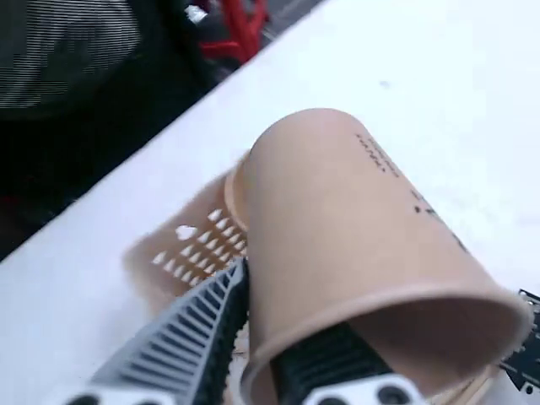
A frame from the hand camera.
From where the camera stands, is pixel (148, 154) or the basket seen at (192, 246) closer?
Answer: basket seen at (192, 246)
